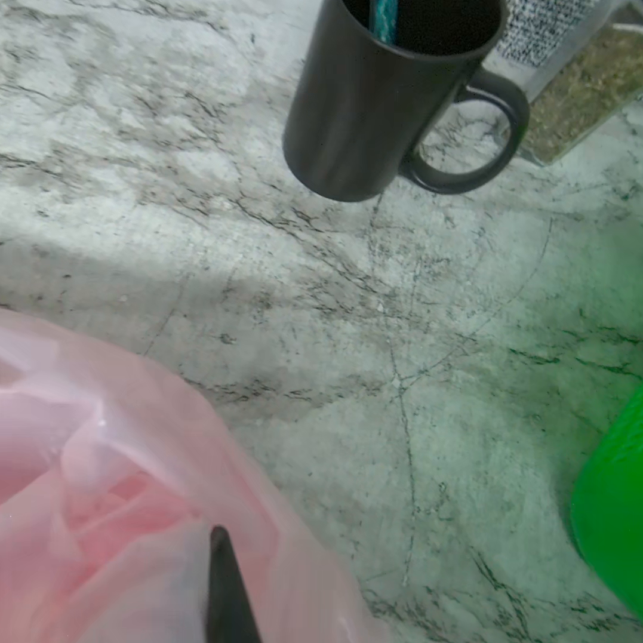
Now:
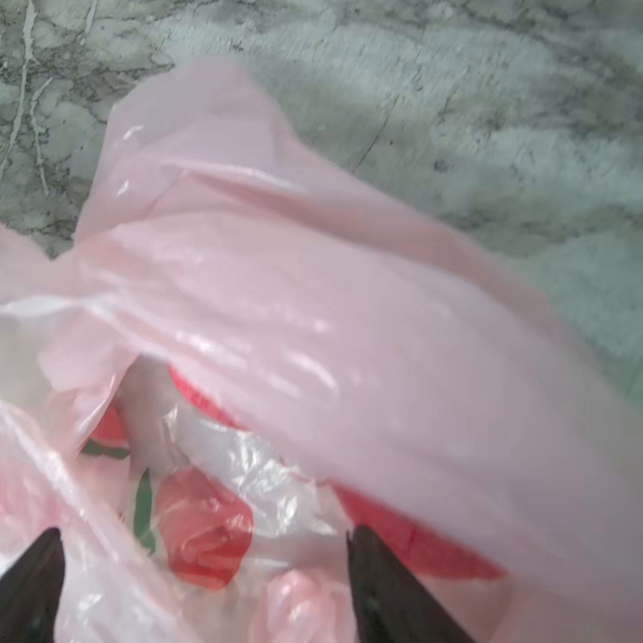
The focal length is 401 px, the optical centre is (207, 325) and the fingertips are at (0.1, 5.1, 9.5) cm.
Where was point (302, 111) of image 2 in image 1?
[105, 281]
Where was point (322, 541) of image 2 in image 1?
out of view
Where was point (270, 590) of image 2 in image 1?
out of view
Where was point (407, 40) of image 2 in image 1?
[195, 225]
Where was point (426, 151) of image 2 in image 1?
[214, 324]
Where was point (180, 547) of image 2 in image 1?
out of view
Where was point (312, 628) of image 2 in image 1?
out of view
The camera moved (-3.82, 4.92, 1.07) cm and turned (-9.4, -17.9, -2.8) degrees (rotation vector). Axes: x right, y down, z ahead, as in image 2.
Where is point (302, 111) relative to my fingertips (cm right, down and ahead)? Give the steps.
Same point in image 1: (105, 281)
Lens distortion: small, but non-square pixels can throw off triangulation
Depth by eye ≈ 23.3 cm
Right of the camera ≈ 5.6 cm
Down from the camera ≈ -11.6 cm
From the fingertips = (right, down, depth) - fingertips = (5.6, -11.6, 23.3) - (0.1, 5.1, 9.5) = (5.5, -16.7, 13.8) cm
Would closing now pinch that exact spot? no
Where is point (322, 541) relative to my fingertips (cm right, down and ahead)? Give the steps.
Same point in image 1: out of view, so can't triangulate
Depth by eye ≈ 18.1 cm
Right of the camera ≈ 5.2 cm
Down from the camera ≈ 9.1 cm
From the fingertips = (right, down, depth) - fingertips = (5.2, 9.1, 18.1) - (0.1, 5.1, 9.5) = (5.1, 4.0, 8.6) cm
Would closing now pinch that exact spot? no
